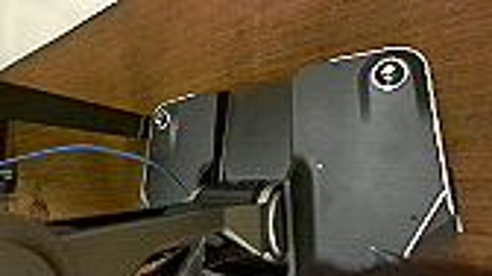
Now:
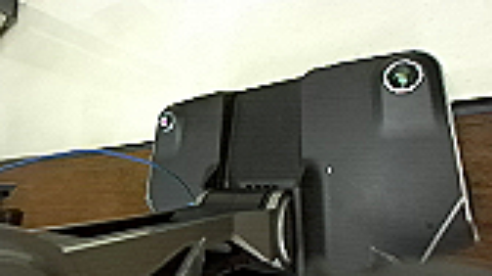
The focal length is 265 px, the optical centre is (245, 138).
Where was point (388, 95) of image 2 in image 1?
[375, 92]
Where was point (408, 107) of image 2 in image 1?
[394, 103]
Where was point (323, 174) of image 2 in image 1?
[313, 169]
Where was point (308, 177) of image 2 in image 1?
[299, 173]
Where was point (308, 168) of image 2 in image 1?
[299, 164]
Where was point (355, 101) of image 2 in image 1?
[344, 98]
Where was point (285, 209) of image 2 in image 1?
[276, 204]
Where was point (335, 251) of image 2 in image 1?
[325, 243]
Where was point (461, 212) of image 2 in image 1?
[443, 204]
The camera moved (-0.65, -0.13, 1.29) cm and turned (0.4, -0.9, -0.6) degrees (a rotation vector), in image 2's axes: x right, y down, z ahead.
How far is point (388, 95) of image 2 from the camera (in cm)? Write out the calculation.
Same point in image 1: (375, 92)
Lens distortion: small
With the camera's turn undone = (375, 92) rotated by (-0.4, 0.9, 0.6) degrees = (381, 95)
Parallax in x = 381 - 388 = -7 px, too small to triangulate
Depth ~ 44.0 cm
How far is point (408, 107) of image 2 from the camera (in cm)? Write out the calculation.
Same point in image 1: (394, 103)
Lens distortion: small
With the camera's turn undone = (394, 103) rotated by (-0.4, 0.9, 0.6) degrees = (400, 106)
Parallax in x = 400 - 408 = -8 px, too small to triangulate
Depth ~ 42.2 cm
